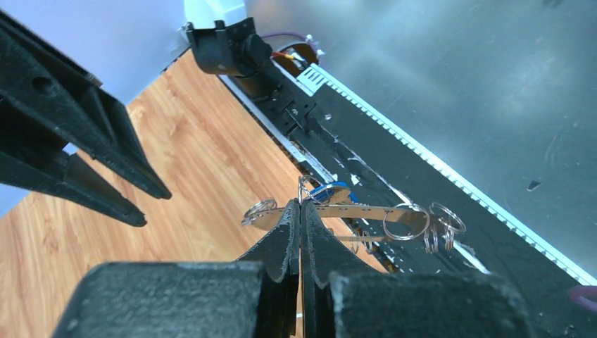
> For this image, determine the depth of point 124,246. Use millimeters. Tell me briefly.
About 490 millimeters from the camera.
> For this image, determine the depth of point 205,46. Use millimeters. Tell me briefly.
About 389 millimeters from the camera.
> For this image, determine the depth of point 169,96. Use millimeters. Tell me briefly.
About 593 millimeters from the camera.
